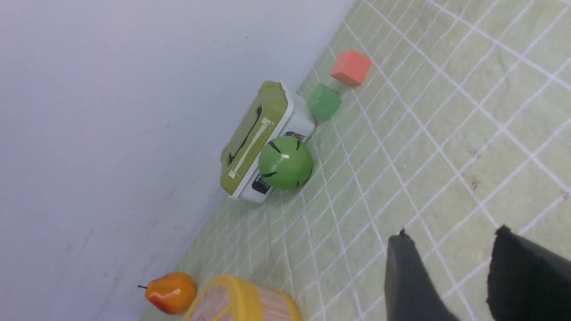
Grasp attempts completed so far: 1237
Q: I want to know how far the spot at pixel (189, 268) is from the spot at (263, 303). (Unit: inches) Reply in plain English.
A: The straight-line distance between the spot at pixel (189, 268) and the spot at (263, 303) is 22.2 inches.
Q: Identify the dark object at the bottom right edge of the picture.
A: The gripper's fingers
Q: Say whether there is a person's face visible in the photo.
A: No, there isn't.
Q: the depth at the spot at (263, 303), in inches? Reply in plain English.
A: Relative to the camera, the spot at (263, 303) sits at a depth of 17.0 inches.
Q: Taking 10 inches as the threshold, is the spot at pixel (309, 27) beyond it from the camera? Return a boolean.
A: True
Q: Depth to the spot at pixel (234, 57), please. (Unit: inches) Reply in plain English.
A: In camera coordinates, the spot at pixel (234, 57) has a depth of 30.3 inches.
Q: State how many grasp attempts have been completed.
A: 1237 grasp attempts
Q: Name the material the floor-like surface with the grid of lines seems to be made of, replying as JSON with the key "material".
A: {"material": "tile"}
